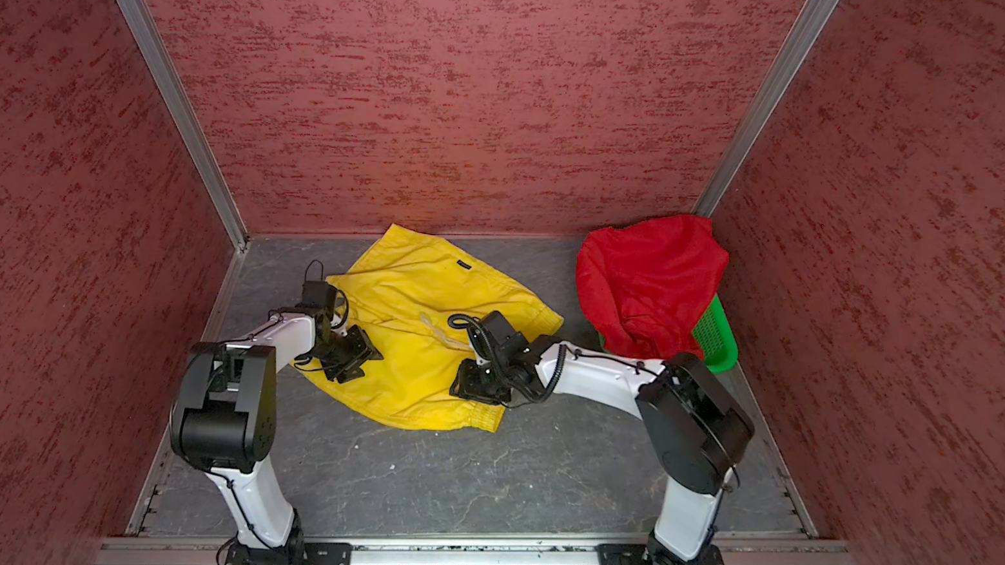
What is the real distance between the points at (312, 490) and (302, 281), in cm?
50.0
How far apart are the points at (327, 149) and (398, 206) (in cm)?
22.5
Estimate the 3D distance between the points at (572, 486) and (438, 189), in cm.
71.2
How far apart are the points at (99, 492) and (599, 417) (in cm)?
89.2
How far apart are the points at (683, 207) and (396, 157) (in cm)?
74.3
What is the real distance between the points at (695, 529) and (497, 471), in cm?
34.6
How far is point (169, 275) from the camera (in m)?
0.962
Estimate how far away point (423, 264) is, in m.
1.168
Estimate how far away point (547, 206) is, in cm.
119.4
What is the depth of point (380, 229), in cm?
124.9
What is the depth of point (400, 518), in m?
0.806
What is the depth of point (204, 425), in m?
0.497
